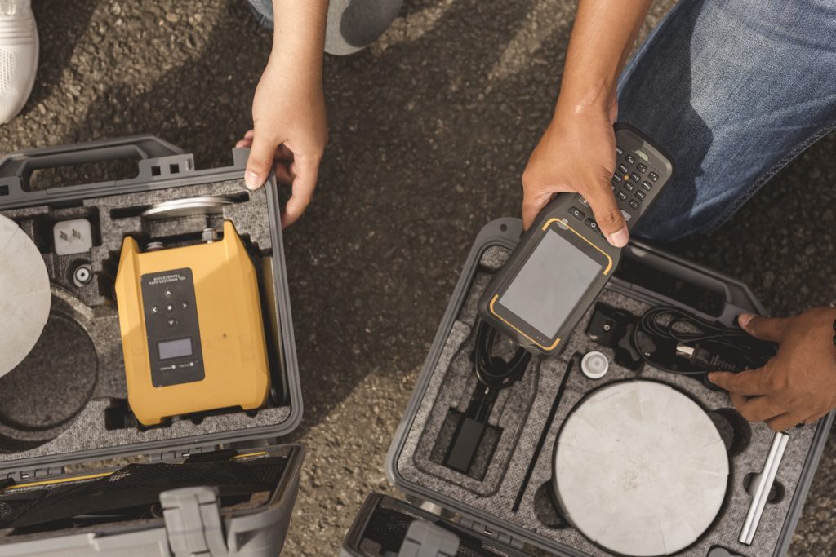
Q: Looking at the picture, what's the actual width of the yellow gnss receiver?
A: 161 millimetres
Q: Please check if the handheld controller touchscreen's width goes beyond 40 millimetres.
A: yes
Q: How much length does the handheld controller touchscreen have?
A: 232 millimetres
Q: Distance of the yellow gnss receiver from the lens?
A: 837 millimetres
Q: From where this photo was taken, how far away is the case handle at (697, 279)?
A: 922 millimetres
